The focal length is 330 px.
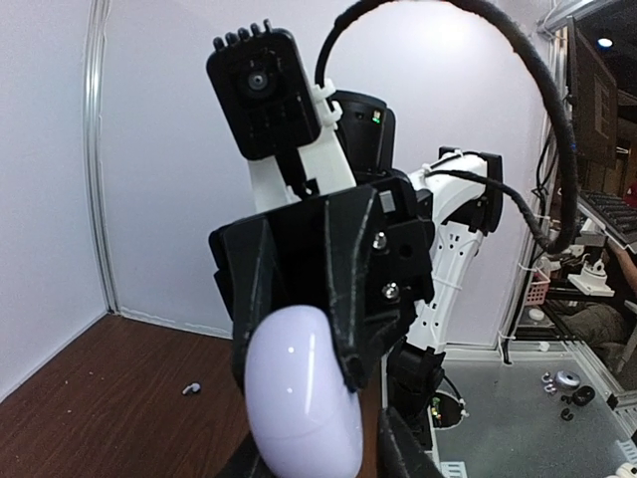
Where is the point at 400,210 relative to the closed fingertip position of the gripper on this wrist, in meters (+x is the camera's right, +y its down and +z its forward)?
(0.032, -0.071, 0.057)

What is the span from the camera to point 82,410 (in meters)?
0.436

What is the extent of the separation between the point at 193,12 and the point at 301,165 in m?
0.687

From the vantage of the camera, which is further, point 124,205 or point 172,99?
point 124,205

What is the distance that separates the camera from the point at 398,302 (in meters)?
0.132

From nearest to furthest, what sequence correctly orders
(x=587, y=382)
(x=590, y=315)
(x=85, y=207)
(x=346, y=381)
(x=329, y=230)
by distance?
1. (x=346, y=381)
2. (x=329, y=230)
3. (x=587, y=382)
4. (x=85, y=207)
5. (x=590, y=315)

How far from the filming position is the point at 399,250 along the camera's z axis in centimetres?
14.3

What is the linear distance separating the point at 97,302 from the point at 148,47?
0.649 metres

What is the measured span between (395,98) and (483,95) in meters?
0.174

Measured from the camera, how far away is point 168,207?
0.697 meters

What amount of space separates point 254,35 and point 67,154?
2.542 feet

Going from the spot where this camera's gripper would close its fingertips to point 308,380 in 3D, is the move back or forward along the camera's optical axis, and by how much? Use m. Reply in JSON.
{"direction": "back", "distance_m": 0.032}

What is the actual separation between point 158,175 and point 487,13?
74.9cm

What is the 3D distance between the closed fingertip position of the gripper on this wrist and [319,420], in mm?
41

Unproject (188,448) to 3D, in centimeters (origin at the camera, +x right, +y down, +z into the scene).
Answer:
(-21.2, 30.4, 42.1)

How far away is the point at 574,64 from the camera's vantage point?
14.57 inches

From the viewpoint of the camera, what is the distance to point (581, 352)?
66.6 cm

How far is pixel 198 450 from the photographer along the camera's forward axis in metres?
0.420

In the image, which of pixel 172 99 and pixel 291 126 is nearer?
pixel 291 126

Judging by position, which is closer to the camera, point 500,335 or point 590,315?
point 500,335

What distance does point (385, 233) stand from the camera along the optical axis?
0.432 ft

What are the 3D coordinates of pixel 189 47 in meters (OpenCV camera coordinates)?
(-0.294, -0.431, 0.585)

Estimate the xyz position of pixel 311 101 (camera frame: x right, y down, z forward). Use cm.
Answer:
(-0.6, -5.7, 12.0)

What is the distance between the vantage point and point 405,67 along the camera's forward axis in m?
0.557

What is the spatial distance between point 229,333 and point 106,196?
1.516 ft

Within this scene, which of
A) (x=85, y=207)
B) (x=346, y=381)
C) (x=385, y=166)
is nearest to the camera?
(x=346, y=381)

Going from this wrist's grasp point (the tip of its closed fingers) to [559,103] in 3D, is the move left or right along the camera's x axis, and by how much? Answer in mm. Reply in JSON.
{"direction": "right", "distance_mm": 58}
